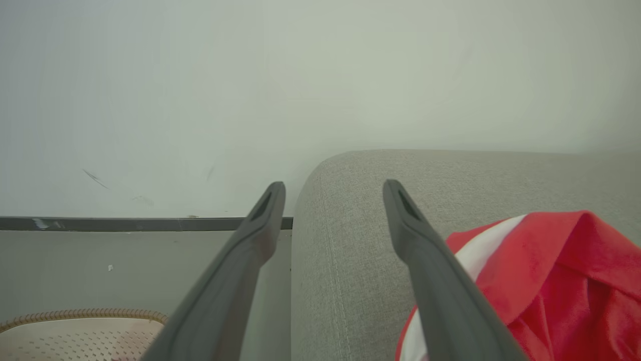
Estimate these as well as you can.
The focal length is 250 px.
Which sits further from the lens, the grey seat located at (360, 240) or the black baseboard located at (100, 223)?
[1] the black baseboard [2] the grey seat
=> 1
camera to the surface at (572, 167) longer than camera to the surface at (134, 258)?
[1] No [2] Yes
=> 1
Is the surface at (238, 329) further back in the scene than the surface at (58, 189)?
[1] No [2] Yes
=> 1
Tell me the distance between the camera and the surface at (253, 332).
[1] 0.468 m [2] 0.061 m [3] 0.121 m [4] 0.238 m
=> 1
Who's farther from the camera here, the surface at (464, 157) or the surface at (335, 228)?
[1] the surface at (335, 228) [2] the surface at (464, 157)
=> 2
